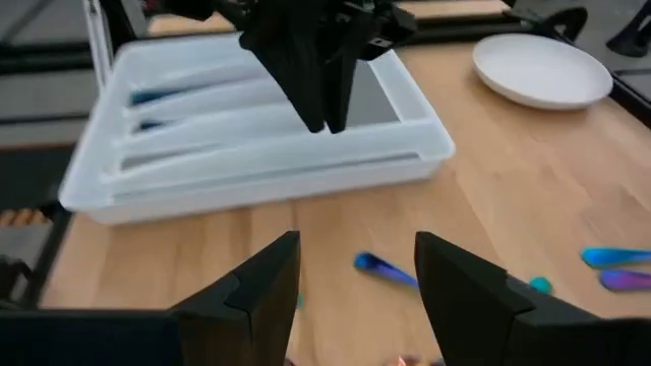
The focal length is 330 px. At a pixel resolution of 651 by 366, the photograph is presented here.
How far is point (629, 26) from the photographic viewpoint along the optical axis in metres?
2.241

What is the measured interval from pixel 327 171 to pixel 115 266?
0.220 meters

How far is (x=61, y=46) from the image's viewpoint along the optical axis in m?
0.532

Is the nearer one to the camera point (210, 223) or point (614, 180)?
point (210, 223)

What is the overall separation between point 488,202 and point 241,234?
265 millimetres

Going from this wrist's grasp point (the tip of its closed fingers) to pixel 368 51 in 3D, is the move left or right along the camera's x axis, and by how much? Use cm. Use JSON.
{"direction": "right", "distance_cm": 2.6}

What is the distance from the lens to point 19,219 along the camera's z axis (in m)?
0.341

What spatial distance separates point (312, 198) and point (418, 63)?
333 mm

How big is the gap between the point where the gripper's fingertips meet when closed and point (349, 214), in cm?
23.8

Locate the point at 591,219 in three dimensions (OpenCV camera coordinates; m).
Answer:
(0.280, 0.036, 0.344)

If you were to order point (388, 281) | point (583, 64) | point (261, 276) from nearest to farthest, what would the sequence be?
point (261, 276)
point (388, 281)
point (583, 64)

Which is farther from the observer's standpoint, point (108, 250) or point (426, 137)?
point (426, 137)

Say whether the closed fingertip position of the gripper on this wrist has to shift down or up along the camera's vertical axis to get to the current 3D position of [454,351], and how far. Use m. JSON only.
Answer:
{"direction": "down", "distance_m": 0.022}

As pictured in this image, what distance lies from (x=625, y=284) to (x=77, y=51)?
0.774 m

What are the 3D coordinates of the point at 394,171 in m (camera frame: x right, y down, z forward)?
(0.072, -0.014, 0.351)

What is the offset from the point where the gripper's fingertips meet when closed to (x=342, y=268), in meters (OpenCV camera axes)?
(0.004, 0.060, 0.197)

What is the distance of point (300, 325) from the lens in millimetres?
272

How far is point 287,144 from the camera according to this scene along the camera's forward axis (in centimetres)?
35.5

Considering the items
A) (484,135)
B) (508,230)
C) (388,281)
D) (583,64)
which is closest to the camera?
(388,281)

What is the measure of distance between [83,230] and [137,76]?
9.73 inches

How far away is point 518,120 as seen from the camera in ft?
1.476

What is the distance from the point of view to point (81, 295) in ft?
0.941

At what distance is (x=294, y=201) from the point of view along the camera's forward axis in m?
0.356

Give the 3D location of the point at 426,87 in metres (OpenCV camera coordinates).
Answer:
(0.152, -0.148, 0.500)

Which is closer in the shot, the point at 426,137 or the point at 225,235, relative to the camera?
the point at 225,235

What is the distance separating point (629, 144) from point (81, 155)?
0.646 metres

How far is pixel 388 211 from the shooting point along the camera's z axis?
1.141 ft
